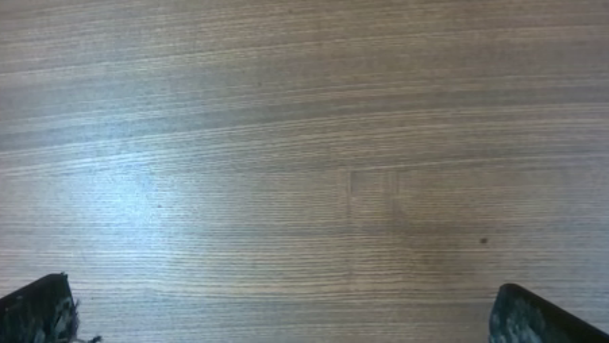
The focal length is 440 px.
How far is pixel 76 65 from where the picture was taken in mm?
376

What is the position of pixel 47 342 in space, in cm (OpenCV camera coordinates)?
(-5.1, 3.4, 8.6)

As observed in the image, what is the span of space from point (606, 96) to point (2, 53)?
0.521m

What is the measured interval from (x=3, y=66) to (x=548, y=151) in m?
0.474

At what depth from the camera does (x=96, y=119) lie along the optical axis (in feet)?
1.214

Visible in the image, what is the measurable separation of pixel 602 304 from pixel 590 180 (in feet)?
0.306

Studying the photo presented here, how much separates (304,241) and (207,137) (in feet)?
0.386

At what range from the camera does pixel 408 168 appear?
0.355 metres

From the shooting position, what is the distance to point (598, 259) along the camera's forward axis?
34.3 cm

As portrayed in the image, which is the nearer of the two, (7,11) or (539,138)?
(539,138)

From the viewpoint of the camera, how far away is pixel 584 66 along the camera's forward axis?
0.357 meters

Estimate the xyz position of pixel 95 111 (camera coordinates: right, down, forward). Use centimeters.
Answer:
(-18.2, -5.2, 37.1)

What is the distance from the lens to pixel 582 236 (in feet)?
1.131

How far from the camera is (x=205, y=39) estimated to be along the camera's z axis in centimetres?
37.3

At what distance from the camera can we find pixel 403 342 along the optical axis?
343 mm

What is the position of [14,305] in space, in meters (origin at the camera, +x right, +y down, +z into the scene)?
(-0.051, 0.023, 0.075)

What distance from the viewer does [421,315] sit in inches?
13.55

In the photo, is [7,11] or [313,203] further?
[7,11]

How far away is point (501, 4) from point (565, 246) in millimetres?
201

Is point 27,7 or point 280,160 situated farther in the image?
point 27,7

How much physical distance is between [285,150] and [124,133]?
0.139 metres
